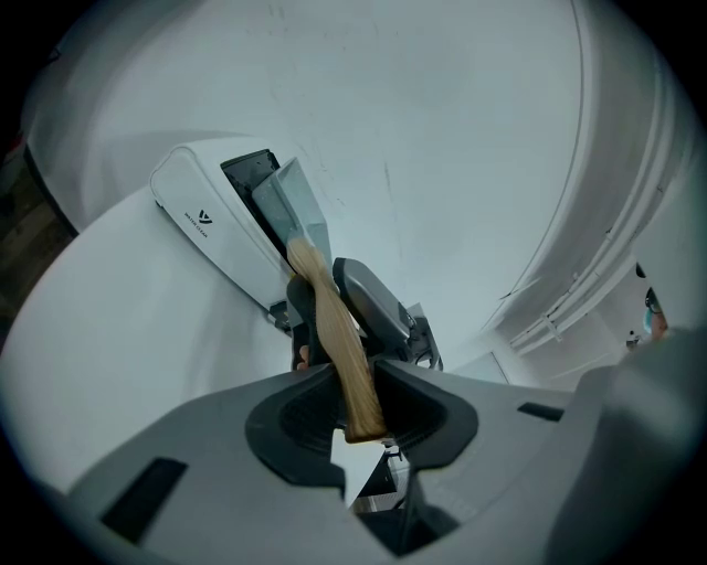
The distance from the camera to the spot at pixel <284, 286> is 200 millimetres.
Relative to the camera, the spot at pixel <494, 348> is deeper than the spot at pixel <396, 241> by 1543 millimetres.
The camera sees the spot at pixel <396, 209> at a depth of 462 millimetres.
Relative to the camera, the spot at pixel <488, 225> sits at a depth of 591 millimetres.
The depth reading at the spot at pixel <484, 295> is 1089 millimetres.
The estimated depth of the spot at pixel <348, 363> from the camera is 88 millimetres.
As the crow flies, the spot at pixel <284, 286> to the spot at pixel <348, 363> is 146 millimetres.
